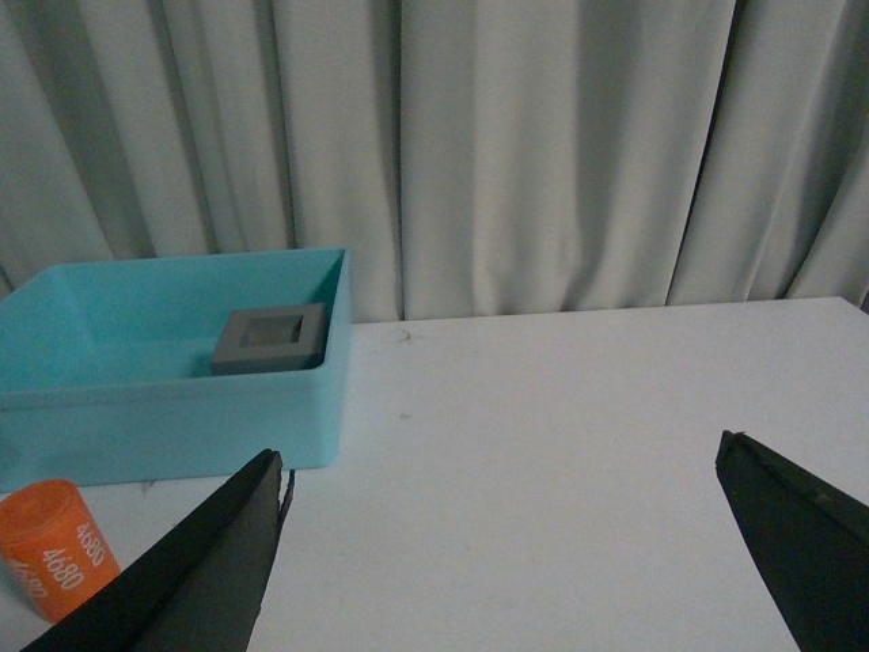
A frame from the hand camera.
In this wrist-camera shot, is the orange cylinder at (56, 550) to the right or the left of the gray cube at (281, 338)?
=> left
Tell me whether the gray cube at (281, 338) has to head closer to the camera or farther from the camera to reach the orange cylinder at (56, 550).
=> closer
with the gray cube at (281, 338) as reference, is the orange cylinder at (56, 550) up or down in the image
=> down
